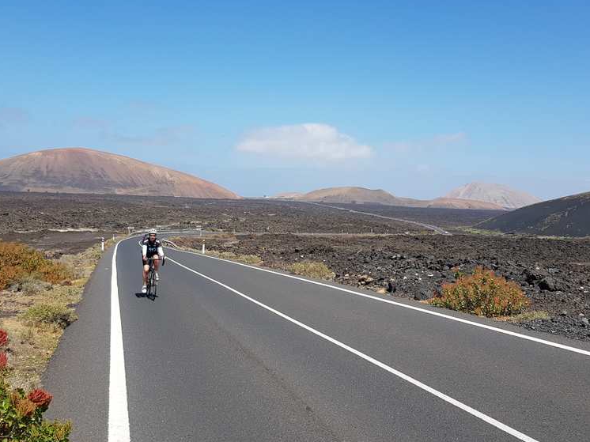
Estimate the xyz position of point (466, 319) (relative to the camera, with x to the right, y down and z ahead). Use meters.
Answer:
(3.70, 2.12, 11.54)

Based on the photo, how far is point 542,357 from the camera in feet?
26.3

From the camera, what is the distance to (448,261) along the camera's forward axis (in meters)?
30.8

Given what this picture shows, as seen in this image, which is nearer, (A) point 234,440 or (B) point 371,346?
(A) point 234,440

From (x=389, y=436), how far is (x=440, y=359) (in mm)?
3192

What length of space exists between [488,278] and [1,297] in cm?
1331

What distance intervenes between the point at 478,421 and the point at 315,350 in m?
3.46

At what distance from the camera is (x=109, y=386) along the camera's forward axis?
6.68 metres

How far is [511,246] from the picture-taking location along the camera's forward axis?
1998 inches

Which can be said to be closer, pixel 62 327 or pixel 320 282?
pixel 62 327

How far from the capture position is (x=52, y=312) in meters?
10.6

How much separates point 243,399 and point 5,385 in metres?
2.58

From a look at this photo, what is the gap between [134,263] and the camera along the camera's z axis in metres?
27.2

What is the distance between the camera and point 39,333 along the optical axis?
31.6ft

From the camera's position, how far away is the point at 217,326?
35.2 ft

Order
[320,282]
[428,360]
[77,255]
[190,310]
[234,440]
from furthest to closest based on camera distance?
[77,255], [320,282], [190,310], [428,360], [234,440]

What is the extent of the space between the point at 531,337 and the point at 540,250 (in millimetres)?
40709

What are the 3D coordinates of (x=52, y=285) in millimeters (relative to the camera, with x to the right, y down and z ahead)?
(-8024, 2124, 17642)

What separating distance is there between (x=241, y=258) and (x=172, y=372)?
25787 millimetres

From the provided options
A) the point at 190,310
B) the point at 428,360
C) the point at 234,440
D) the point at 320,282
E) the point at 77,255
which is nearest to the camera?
the point at 234,440

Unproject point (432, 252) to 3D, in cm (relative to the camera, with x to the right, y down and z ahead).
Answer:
(1095, 253, 4258)

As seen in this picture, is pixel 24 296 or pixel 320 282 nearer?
pixel 24 296

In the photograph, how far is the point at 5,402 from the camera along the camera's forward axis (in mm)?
3974
